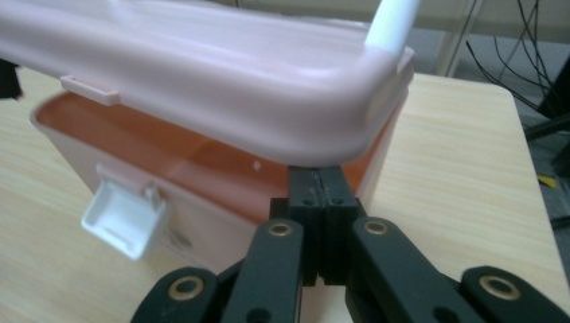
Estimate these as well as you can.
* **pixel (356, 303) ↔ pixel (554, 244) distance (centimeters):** 28
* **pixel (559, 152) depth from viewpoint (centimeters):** 111
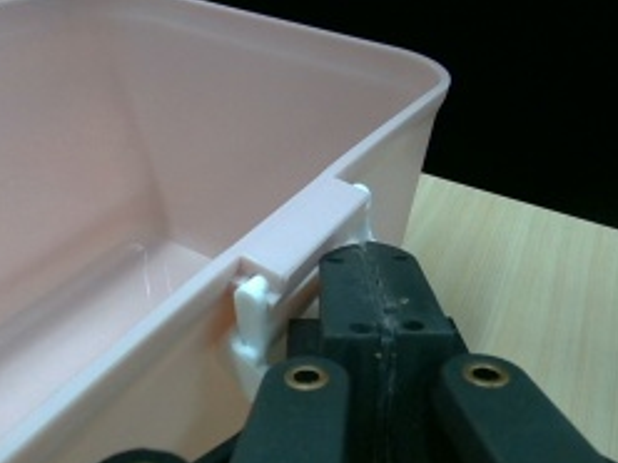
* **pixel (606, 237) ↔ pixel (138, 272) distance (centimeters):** 29
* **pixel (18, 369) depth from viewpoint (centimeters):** 23
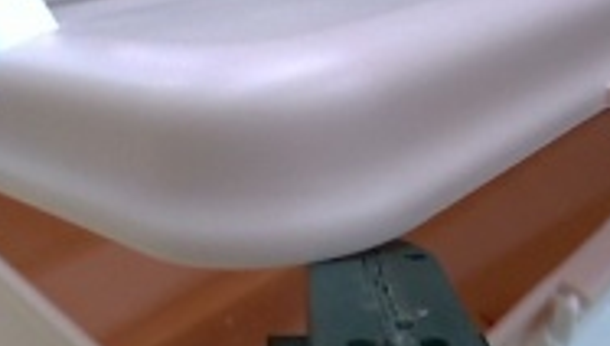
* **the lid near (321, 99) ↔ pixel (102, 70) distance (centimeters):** 3
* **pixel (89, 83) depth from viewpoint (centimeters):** 10
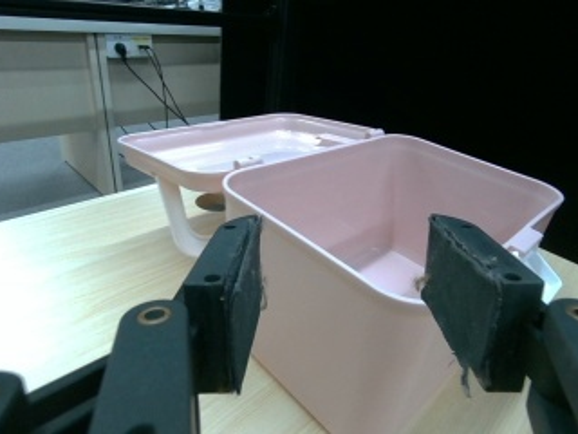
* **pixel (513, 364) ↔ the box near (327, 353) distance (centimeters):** 15
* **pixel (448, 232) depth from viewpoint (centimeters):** 9
